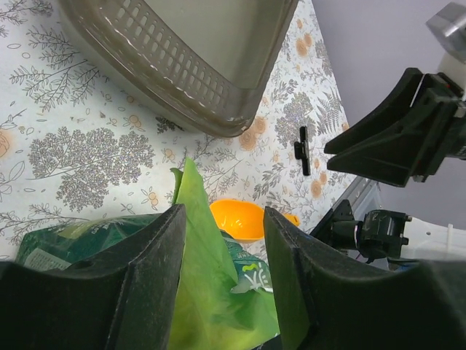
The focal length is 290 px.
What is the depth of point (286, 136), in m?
0.548
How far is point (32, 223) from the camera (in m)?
0.269
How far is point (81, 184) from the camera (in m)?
0.300
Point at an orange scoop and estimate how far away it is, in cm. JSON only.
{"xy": [240, 218], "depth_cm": 40.2}
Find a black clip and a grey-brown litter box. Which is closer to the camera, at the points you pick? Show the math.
Black clip: at (301, 147), depth ≈ 56.7 cm
Grey-brown litter box: at (198, 65), depth ≈ 32.2 cm
Depths: 32.2 < 56.7
Answer: grey-brown litter box
